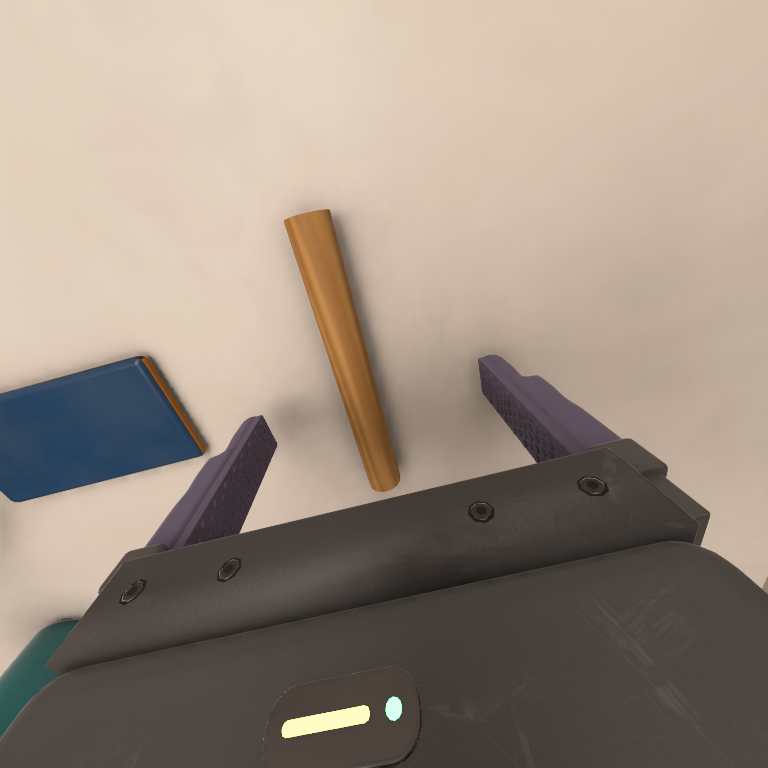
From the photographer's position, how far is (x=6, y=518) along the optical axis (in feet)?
0.64

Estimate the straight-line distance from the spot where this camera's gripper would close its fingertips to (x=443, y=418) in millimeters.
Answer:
54

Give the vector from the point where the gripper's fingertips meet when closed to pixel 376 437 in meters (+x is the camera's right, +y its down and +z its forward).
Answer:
(0.002, 0.020, 0.011)

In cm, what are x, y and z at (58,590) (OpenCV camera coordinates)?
(-25.1, 15.9, 22.9)

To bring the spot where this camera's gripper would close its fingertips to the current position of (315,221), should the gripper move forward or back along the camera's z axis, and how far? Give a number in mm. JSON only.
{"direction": "back", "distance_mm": 34}

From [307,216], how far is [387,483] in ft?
0.47

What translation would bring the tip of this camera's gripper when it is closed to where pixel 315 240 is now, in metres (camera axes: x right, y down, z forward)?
(-0.022, -0.068, -0.032)

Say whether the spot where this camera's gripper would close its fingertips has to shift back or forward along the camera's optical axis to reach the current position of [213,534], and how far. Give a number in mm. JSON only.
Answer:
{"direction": "back", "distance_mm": 55}

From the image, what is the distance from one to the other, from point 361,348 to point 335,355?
1.3cm

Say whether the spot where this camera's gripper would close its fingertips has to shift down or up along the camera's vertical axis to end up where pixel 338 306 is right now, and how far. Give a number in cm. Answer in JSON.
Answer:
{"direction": "up", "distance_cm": 4.4}

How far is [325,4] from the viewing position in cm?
10.6

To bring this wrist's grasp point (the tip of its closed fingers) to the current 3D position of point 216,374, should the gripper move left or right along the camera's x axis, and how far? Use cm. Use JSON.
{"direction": "left", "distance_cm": 8.6}

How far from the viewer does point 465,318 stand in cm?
15.8

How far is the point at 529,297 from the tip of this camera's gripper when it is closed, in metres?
0.10

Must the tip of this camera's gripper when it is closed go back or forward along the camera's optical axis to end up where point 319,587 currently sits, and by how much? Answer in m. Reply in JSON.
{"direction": "back", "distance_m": 0.101}

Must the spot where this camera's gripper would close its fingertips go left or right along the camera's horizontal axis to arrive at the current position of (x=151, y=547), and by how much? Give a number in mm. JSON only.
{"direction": "left", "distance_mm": 59}

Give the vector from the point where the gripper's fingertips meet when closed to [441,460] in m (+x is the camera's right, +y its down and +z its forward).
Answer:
(0.044, 0.041, 0.045)

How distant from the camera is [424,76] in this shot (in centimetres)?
11.6

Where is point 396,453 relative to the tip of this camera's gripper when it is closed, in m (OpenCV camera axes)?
(0.014, 0.035, 0.041)
